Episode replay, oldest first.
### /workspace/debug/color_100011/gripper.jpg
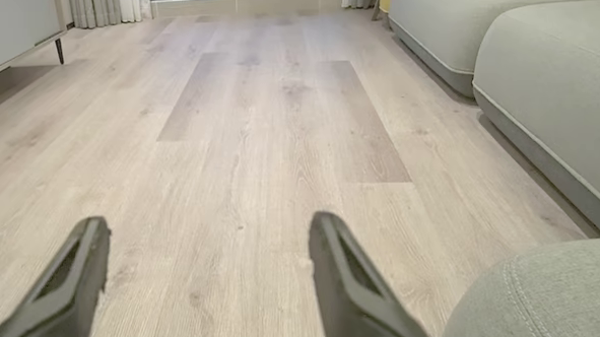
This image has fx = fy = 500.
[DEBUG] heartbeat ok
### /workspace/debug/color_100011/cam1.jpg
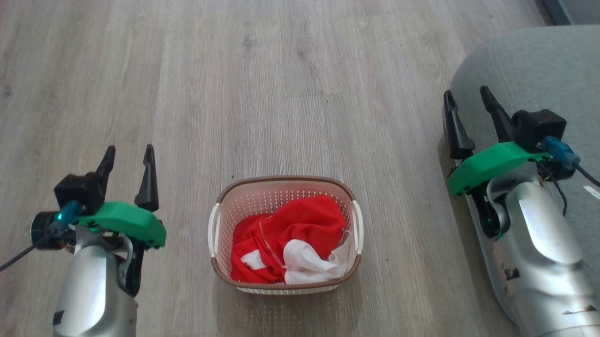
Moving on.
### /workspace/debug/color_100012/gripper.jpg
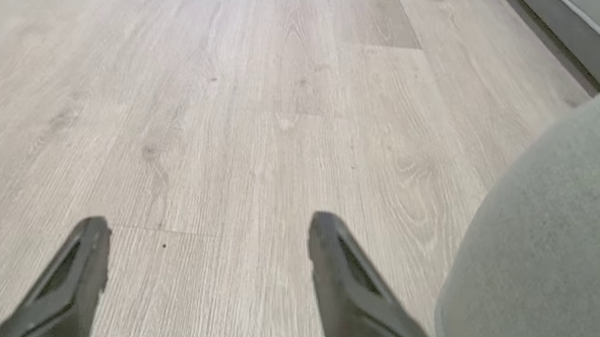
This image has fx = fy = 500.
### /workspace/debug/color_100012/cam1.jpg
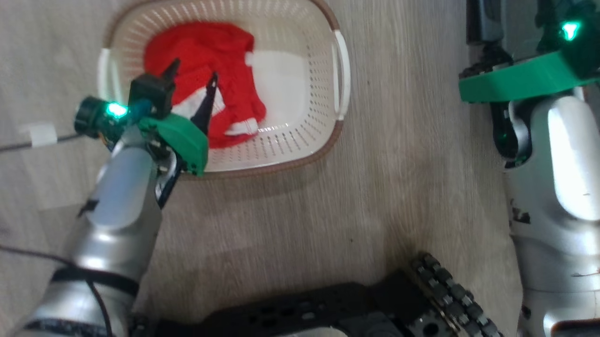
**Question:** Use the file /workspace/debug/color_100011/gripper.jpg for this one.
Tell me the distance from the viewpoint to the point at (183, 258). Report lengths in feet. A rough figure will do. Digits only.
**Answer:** 4

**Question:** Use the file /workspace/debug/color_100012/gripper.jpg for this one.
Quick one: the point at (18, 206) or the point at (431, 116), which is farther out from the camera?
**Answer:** point at (431, 116)

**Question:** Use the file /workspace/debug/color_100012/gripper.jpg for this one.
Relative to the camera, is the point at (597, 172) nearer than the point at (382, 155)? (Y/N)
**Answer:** Y.

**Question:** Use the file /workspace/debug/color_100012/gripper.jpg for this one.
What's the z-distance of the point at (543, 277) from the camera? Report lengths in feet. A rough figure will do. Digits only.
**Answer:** 1

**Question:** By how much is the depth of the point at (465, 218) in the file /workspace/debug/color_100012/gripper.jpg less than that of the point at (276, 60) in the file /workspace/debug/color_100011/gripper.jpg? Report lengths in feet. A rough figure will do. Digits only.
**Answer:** 6

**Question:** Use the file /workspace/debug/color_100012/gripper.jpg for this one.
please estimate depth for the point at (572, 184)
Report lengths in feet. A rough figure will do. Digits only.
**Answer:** 1

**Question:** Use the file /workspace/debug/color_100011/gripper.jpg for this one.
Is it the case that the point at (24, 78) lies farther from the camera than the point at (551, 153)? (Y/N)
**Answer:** Y.

